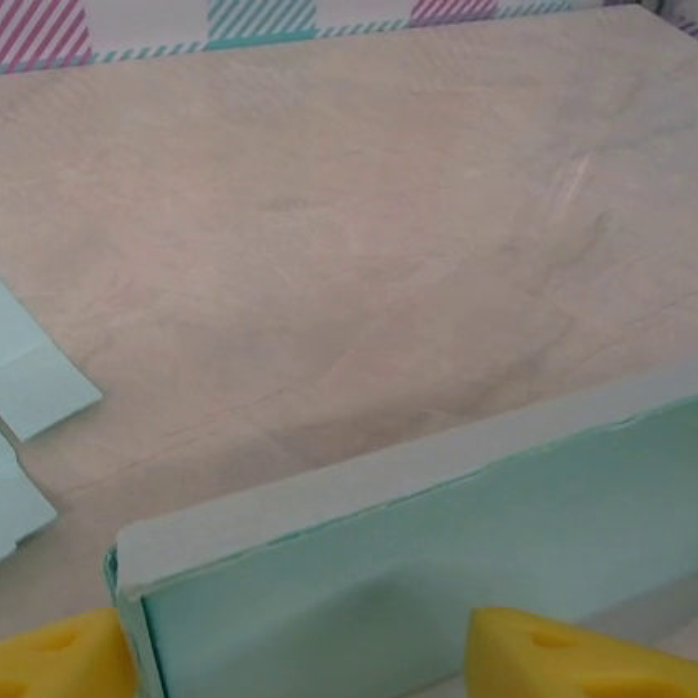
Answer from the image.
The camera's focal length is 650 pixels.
**Question:** If this photo were cut into a left photo and a right photo, which one, left or right, would the partly folded box near (x=471, y=528) mostly be missing from?
**Answer:** left

**Question:** To turn away from the partly folded box near (x=471, y=528), should the wrist camera pan right or left?
**Answer:** left

